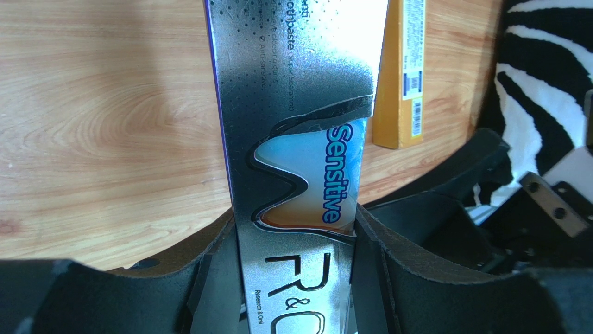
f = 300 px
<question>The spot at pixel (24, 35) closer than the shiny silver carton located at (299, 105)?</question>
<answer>No</answer>
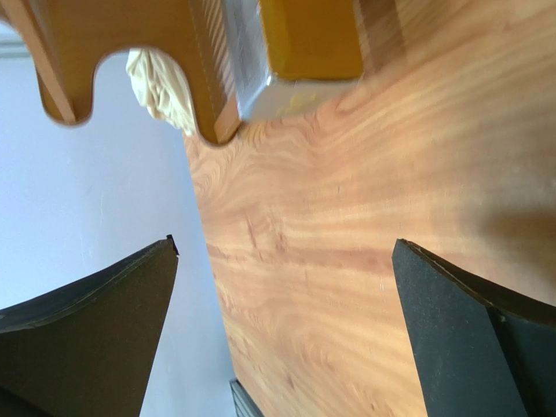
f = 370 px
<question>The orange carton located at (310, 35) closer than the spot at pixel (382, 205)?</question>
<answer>Yes</answer>
